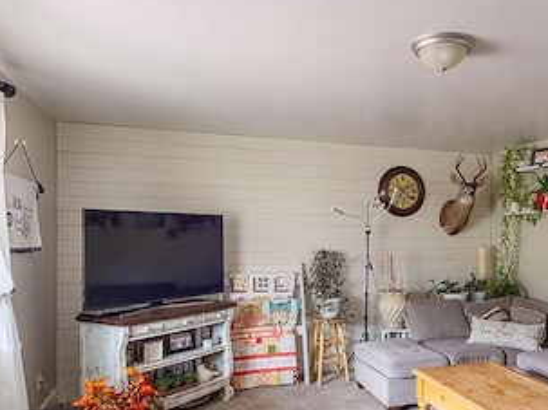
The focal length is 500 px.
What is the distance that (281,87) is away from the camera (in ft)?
11.2

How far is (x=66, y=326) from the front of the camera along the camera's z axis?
4.60 metres

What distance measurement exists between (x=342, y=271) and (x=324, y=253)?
325mm

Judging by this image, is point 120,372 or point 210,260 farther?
point 210,260

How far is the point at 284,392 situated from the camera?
172 inches

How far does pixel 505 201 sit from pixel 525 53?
276 cm

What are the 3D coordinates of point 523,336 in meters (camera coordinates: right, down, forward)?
(2.09, 1.10, 3.79)

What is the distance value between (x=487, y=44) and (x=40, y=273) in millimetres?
3524

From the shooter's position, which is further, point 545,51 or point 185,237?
point 185,237

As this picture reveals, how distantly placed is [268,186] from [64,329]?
2.11 metres

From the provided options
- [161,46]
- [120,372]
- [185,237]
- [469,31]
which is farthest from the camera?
[185,237]

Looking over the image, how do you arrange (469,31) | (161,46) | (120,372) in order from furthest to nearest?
1. (120,372)
2. (161,46)
3. (469,31)

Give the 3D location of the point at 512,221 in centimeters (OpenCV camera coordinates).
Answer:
(260, 16, 509)

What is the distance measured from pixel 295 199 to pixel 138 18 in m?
2.67

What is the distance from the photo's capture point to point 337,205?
16.6ft

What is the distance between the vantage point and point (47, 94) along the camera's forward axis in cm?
396

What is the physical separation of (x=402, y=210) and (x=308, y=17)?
3.17 m

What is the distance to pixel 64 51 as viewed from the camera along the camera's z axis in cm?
308

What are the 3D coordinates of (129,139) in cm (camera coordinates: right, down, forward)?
(-116, -52, 482)

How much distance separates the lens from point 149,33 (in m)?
2.73

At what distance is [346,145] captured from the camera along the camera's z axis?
202 inches

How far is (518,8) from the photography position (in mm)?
2095

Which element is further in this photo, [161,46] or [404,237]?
[404,237]
